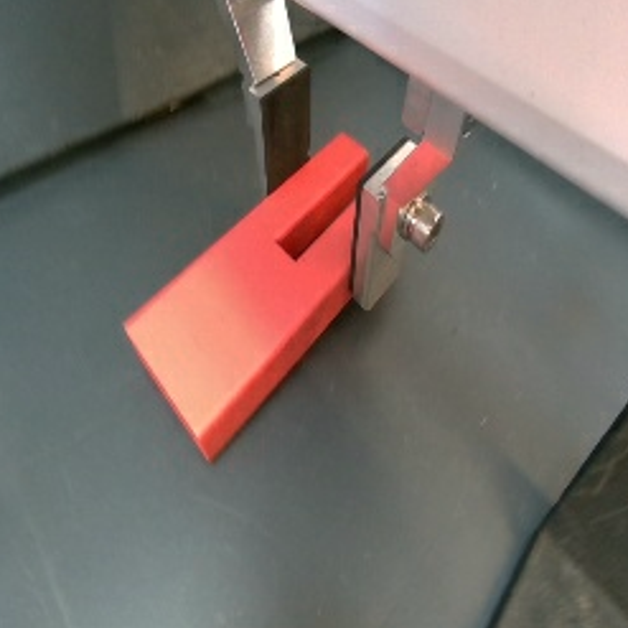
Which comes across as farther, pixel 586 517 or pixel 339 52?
pixel 339 52

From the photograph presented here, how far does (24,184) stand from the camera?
6.72 inches

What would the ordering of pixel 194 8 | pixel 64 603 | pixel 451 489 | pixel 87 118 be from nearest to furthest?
1. pixel 64 603
2. pixel 451 489
3. pixel 87 118
4. pixel 194 8

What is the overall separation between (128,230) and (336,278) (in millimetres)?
91

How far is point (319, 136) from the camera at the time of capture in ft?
0.68

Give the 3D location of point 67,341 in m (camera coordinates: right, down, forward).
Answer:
(-0.085, 0.007, 0.134)

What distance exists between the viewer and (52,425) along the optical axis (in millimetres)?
119

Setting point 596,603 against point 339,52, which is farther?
point 339,52

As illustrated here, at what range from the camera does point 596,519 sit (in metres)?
0.10

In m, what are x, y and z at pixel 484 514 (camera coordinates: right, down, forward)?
(0.050, 0.044, 0.116)

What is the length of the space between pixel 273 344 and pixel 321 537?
0.142 ft

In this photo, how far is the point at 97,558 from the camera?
10.2 cm

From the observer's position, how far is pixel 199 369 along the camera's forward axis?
0.12 metres

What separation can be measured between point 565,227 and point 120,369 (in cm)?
19.4

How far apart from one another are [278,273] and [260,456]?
44 mm

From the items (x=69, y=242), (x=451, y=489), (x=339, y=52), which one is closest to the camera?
(x=451, y=489)

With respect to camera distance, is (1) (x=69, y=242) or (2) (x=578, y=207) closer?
(1) (x=69, y=242)

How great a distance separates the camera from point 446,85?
7.3 centimetres

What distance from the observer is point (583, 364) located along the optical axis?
14.6cm

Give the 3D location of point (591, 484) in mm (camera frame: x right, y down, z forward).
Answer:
(72, 33, 103)

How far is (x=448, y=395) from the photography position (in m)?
0.14

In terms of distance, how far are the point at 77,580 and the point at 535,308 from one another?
0.17m
